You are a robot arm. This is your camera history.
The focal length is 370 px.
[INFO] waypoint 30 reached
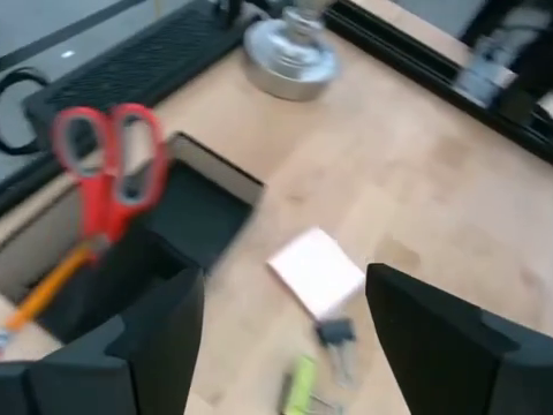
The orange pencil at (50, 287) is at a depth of 28 cm.
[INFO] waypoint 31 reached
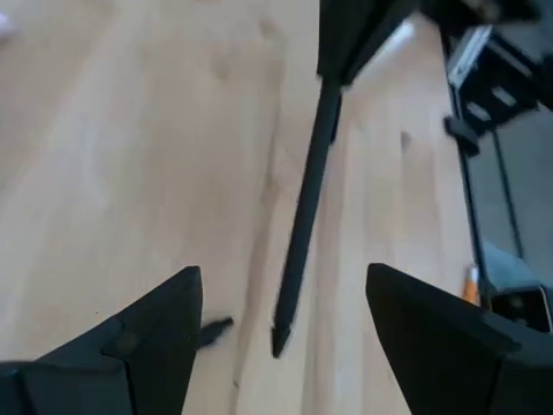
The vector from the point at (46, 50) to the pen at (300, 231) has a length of 19 cm.
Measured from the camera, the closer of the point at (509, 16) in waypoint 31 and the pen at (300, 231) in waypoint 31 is the pen at (300, 231) in waypoint 31.
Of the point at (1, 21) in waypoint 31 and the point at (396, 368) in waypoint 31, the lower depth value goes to the point at (396, 368) in waypoint 31.
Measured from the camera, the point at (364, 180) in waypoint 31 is 33 cm away.
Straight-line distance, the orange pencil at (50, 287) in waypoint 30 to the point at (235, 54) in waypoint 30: 38 cm.
